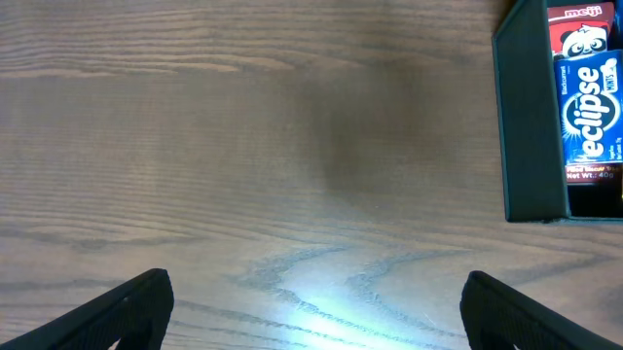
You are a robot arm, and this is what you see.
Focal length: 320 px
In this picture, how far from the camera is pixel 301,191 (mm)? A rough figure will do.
312 millimeters
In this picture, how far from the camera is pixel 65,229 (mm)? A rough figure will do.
342 millimeters
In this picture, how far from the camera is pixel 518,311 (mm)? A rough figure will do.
68 millimeters
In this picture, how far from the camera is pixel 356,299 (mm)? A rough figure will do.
288 millimeters
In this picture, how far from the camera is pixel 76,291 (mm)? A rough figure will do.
329 millimeters
